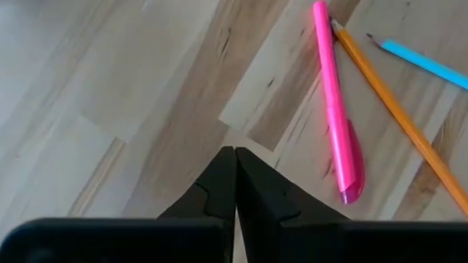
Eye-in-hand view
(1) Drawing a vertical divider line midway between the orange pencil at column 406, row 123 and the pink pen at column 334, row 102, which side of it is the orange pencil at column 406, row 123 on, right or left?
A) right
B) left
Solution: A) right
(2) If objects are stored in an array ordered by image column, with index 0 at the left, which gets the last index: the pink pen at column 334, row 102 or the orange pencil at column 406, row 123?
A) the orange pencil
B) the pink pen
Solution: A) the orange pencil
